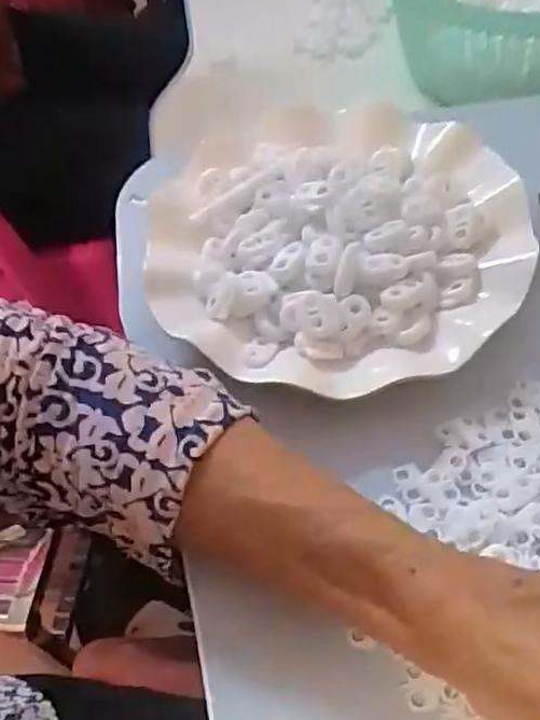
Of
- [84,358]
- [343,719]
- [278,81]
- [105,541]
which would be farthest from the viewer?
[105,541]

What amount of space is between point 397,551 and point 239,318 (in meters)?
0.160

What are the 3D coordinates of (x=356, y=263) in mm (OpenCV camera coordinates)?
(40, -43, 322)

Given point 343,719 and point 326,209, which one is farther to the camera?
point 326,209

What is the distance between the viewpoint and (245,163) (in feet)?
1.263

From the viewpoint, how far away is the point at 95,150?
129.3 centimetres

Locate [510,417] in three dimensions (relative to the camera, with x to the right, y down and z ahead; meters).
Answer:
(0.106, 0.026, 0.296)

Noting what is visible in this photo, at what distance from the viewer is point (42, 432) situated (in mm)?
264

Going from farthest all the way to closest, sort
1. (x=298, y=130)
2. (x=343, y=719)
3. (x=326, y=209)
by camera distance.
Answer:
(x=298, y=130)
(x=326, y=209)
(x=343, y=719)

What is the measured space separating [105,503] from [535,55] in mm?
405

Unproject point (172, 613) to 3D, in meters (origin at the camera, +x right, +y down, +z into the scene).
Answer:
(-0.145, 0.380, 0.999)

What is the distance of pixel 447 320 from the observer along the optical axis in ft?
1.036

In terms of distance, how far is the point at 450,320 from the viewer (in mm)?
315

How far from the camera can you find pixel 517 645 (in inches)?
6.46

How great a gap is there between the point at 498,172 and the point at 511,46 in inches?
6.37

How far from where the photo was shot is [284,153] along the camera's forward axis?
0.384 m

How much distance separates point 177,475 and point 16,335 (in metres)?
0.090

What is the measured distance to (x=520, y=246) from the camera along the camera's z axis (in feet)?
1.090

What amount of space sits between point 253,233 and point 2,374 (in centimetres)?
14.3

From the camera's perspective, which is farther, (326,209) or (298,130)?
(298,130)

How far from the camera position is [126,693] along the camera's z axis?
0.483m

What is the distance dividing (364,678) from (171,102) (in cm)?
48.9

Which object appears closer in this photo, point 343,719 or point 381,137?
point 343,719
